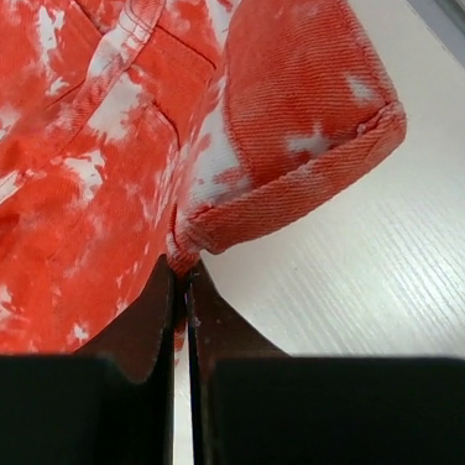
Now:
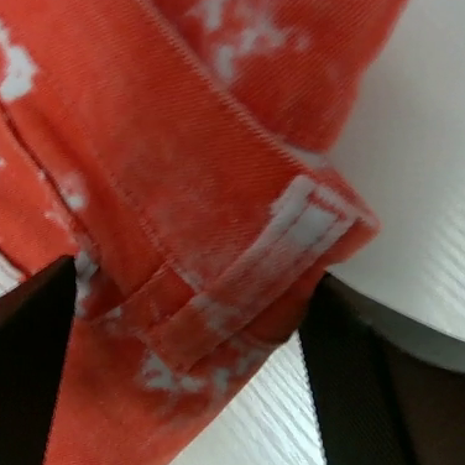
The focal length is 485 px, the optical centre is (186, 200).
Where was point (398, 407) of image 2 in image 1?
on the gripper
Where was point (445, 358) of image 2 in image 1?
on the gripper
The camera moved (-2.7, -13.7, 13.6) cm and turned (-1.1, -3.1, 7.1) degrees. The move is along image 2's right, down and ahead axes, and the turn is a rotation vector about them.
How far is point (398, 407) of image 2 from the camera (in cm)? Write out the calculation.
In image 1: it moves with the camera, so can't triangulate
Depth ≈ 7.2 cm
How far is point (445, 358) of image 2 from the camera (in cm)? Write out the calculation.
In image 1: it moves with the camera, so can't triangulate
Depth ≈ 7.3 cm
